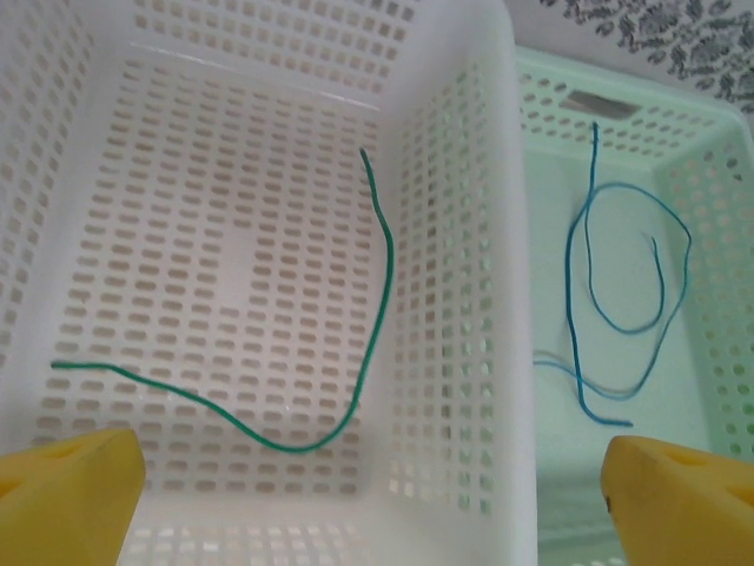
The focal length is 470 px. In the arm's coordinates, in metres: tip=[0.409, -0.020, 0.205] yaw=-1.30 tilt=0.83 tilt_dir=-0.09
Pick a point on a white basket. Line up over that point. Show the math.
White basket: pixel (192, 242)
Where the gripper would land: (252, 442)
Gap right in the image ≈ -0.045 m
Gap up in the image ≈ 0.113 m
Image right, in the arm's axes = (cos(yaw), sin(yaw)) = (cos(-1.30), sin(-1.30)) = (0.267, -0.964)
Image up, in the arm's axes = (-sin(yaw), cos(yaw)) = (0.964, 0.267)
Move = gap right * image right + gap up * image up = -0.045 * (0.267, -0.964) + 0.113 * (0.964, 0.267) = (0.097, 0.074) m
Target = tip + move = (0.409, -0.020) + (0.097, 0.074) = (0.506, 0.054) m
Length of the move = sqrt(0.097^2 + 0.074^2) = 0.122 m
Lined up before moving (within 0.02 m)? 0.122 >= 0.02, so no
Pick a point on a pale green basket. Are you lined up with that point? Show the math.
Pale green basket: pixel (681, 146)
Where the gripper would land: (252, 442)
Gap right in the image ≈ 0.339 m
Gap up in the image ≈ 0.244 m
Image right, in the arm's axes = (cos(yaw), sin(yaw)) = (cos(-1.30), sin(-1.30)) = (0.267, -0.964)
Image up, in the arm's axes = (-sin(yaw), cos(yaw)) = (0.964, 0.267)
Move = gap right * image right + gap up * image up = 0.339 * (0.267, -0.964) + 0.244 * (0.964, 0.267) = (0.326, -0.262) m
Target = tip + move = (0.409, -0.020) + (0.326, -0.262) = (0.735, -0.282) m
Length of the move = sqrt(0.326^2 + (-0.262)^2) = 0.418 m
Lined up (within 0.02 m)? 0.418 >= 0.02, so no
